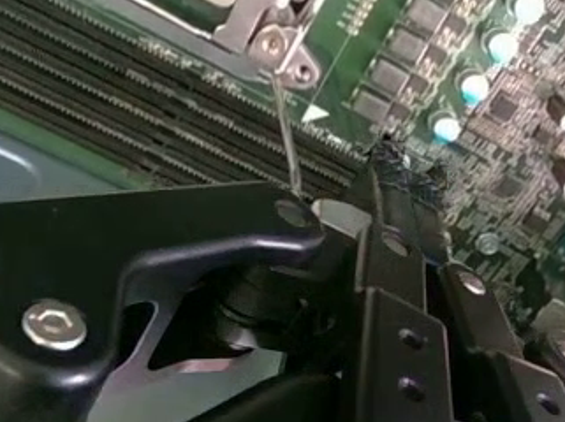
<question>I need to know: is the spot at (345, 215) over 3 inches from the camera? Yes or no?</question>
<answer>Yes.</answer>
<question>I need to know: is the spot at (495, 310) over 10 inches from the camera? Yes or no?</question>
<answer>No.</answer>
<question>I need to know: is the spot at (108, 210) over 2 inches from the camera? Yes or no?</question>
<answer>Yes.</answer>
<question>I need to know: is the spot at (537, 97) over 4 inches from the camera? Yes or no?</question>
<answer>Yes.</answer>
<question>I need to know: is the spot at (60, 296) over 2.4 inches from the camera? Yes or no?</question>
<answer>Yes.</answer>
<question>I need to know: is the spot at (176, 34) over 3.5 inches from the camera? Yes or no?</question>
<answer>Yes.</answer>
